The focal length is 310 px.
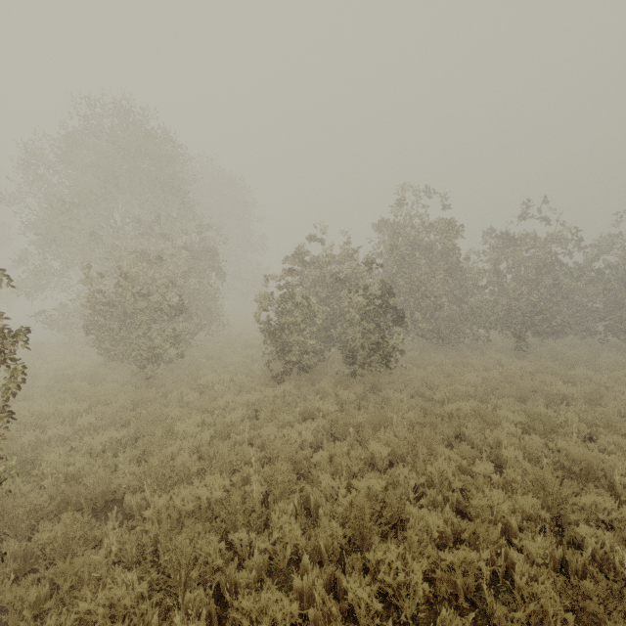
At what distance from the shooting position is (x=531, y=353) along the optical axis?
15.1 metres

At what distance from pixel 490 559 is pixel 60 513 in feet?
21.0

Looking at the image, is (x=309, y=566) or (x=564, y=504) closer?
(x=309, y=566)

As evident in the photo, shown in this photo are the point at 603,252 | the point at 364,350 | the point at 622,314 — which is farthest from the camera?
the point at 603,252

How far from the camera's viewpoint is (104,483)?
5285 mm

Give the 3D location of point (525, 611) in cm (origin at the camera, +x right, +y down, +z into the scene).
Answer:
(220, 310, 324)

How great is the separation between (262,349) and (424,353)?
779 cm

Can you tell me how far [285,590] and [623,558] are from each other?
4110 mm

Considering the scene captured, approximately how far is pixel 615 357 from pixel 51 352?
25.1 meters

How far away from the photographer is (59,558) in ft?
13.5

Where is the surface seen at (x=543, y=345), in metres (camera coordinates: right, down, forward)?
(12.37, 1.76, 16.81)

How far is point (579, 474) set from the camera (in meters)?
5.94

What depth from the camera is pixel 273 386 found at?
10672mm

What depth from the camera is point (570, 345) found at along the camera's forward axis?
1634 cm

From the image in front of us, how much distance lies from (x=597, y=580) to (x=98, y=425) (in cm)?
927

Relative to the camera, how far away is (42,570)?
3.92 metres

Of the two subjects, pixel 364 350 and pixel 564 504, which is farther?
pixel 364 350

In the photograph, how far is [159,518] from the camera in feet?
15.2

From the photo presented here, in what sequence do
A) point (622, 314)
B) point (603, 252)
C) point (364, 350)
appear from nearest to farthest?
point (364, 350) < point (622, 314) < point (603, 252)

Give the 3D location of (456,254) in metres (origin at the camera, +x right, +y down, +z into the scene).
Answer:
(6.60, -2.68, 14.42)

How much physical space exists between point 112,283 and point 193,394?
10.1 metres

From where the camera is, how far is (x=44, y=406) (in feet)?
26.1
